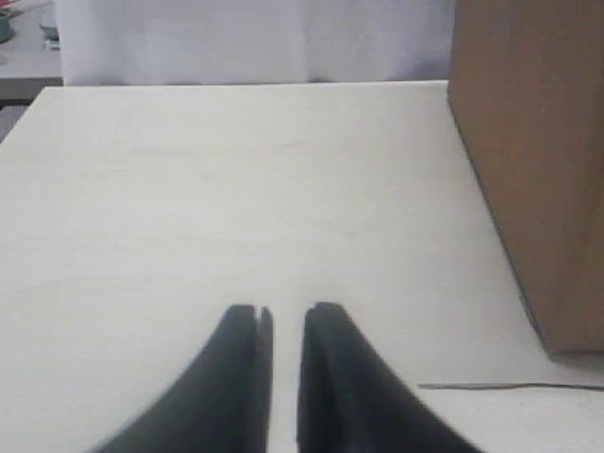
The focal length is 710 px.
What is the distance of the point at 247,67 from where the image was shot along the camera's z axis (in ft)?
2.245

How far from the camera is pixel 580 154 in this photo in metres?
0.307

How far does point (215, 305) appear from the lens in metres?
0.418

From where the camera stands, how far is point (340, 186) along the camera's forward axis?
51.5 centimetres

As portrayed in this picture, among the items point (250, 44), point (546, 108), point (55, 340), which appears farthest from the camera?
point (250, 44)

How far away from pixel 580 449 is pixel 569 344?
0.054 meters

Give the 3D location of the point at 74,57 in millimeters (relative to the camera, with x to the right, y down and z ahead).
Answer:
(-223, -166, 695)

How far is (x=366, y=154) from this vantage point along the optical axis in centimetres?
55.2

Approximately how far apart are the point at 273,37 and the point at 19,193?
274 mm

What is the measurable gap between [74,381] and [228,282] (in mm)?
105

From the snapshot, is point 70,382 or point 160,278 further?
point 160,278

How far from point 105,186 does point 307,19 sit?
25.2cm

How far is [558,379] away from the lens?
35.5 cm

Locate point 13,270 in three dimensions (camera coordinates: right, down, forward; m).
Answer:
(-0.185, 0.028, 0.459)

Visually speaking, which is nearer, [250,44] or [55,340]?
[55,340]

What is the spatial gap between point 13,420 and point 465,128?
36.8 cm

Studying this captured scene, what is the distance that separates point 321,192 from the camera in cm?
50.9

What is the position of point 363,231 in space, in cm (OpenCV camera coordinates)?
(4.0, 0.3, 46.8)

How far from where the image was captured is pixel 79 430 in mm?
352

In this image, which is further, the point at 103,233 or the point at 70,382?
the point at 103,233

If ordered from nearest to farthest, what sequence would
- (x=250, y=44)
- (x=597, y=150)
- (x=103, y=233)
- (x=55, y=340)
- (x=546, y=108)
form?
(x=597, y=150) → (x=546, y=108) → (x=55, y=340) → (x=103, y=233) → (x=250, y=44)

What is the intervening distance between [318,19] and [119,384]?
0.406 metres

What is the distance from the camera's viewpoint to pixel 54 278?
1.479ft
